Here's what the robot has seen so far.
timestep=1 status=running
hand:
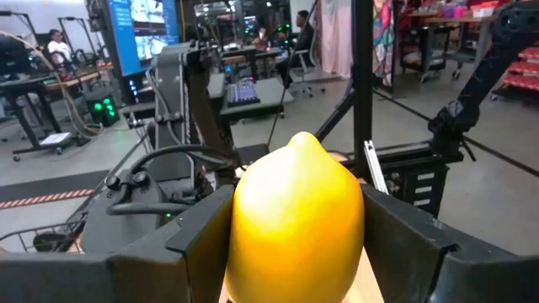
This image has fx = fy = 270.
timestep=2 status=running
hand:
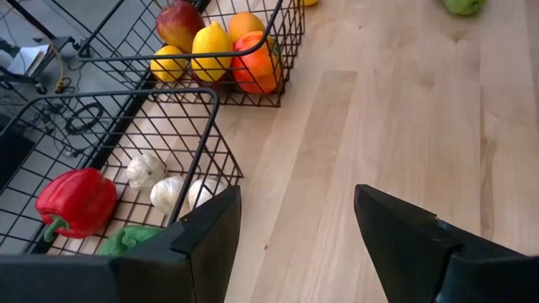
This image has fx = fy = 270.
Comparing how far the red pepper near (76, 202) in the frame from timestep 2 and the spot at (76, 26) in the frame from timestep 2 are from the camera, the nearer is the red pepper near (76, 202) in the frame from timestep 2.
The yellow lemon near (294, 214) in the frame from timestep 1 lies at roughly 8 cm from the camera.
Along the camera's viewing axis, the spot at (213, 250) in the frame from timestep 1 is 7 cm out.
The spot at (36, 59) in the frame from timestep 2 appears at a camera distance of 235 cm.
